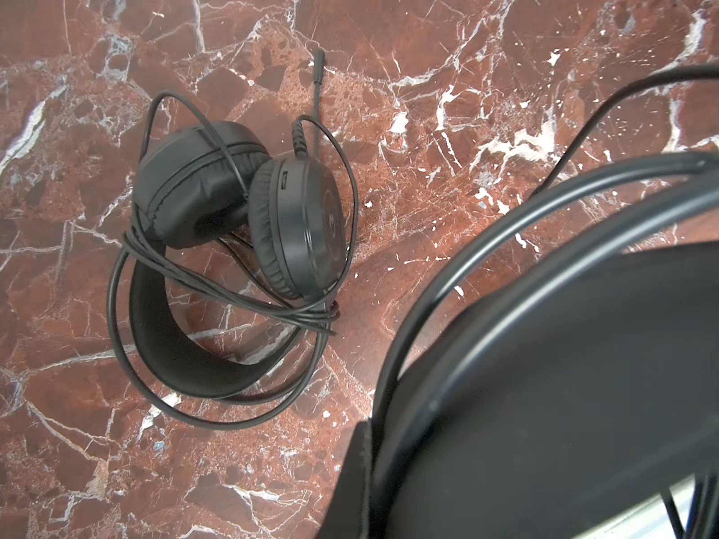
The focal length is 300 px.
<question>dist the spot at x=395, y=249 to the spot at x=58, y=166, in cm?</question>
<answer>roughly 34.1 cm</answer>
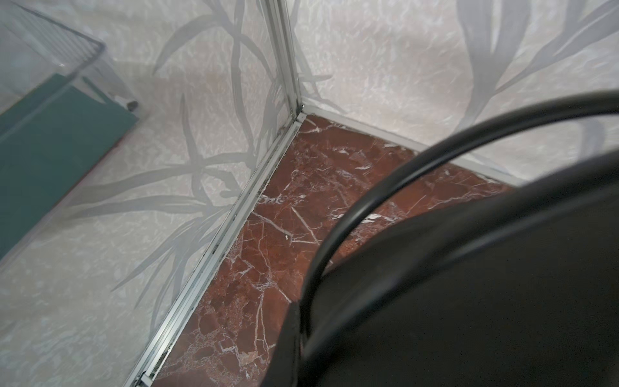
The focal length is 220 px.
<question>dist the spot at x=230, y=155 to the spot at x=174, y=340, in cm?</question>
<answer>roughly 35.1 cm</answer>
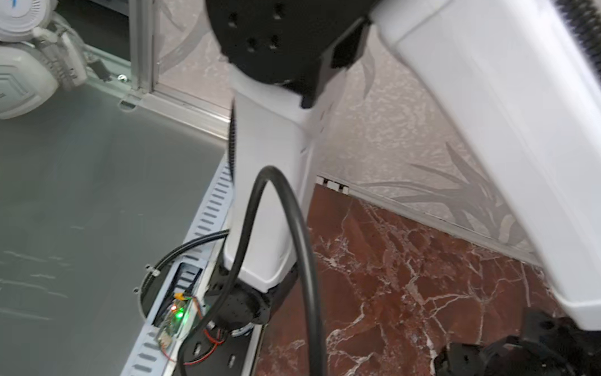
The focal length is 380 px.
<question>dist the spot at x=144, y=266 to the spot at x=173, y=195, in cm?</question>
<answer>roughly 10.7 cm</answer>
